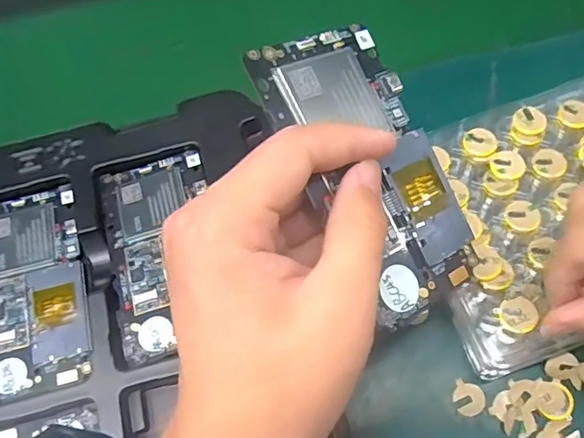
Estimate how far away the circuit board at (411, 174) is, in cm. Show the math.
Edge pixels: (269, 44), (418, 321)
True size ≈ 13.4 cm
Size in pixels = sqrt((418 - 269)^2 + (321 - 44)^2) = 315 px
Focal length ≈ 540 px
Distance = focal length * true size / size in pixels = 540 * 13.4 / 315 = 23.0 cm
